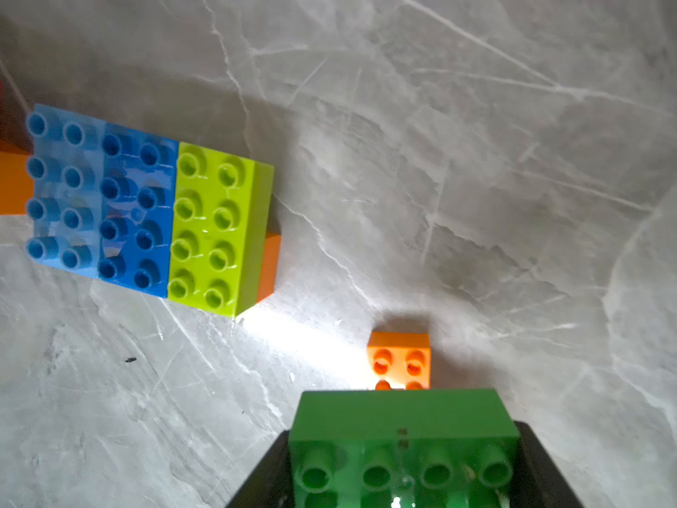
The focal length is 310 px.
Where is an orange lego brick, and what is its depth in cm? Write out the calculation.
Location: (398, 352)
Opposite edges: (368, 359), (429, 362)
Size in pixels = √((429 − 368)² + (362 − 359)²) = 61 px
Real size ≈ 3.0 cm
Distance from the camera = focal length × real size / size in pixels = 310 × 3.0 / 61 = 15.2 cm
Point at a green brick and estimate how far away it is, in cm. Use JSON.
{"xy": [419, 446], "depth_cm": 8.3}
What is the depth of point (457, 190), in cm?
15.3
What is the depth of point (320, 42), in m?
0.146
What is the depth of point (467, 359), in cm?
17.0
